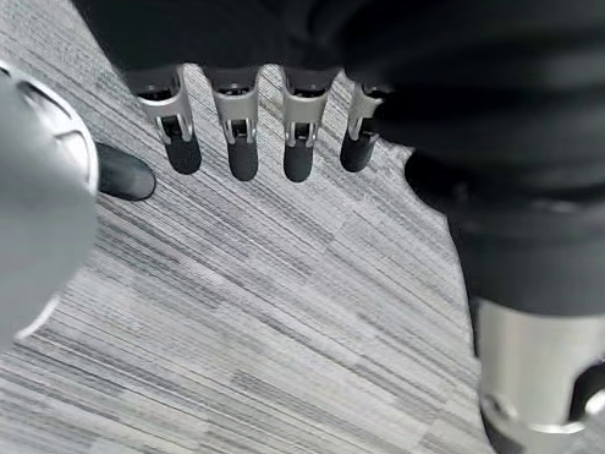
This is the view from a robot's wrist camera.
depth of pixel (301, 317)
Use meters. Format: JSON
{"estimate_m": 0.667}
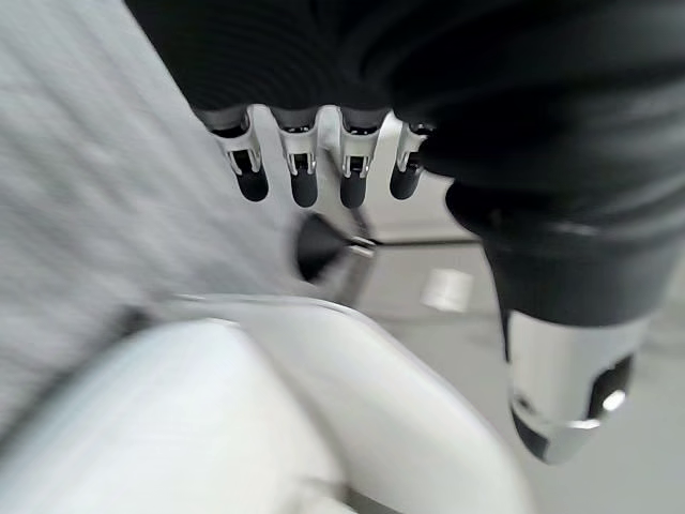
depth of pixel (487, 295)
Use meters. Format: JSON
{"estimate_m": 1.061}
